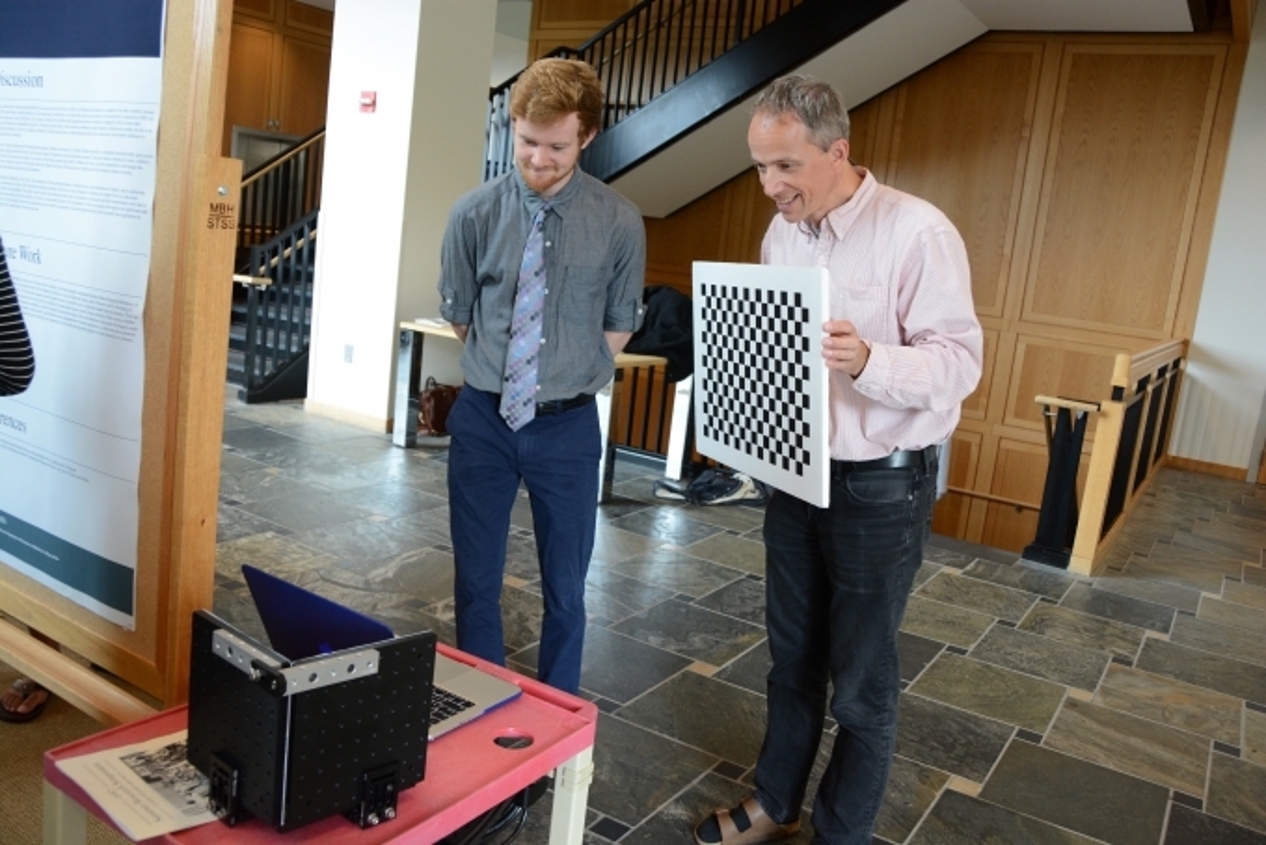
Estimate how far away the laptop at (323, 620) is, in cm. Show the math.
Edge pixels: (241, 567), (519, 696)
Real span ≈ 37.0 cm
Apparent span = √((519 − 241)² + (696 − 567)²) = 306 px
Focal length ≈ 1050 px
Depth = focal length × real span ÷ apparent span = 1050 × 37.0 ÷ 306 = 127.0 cm
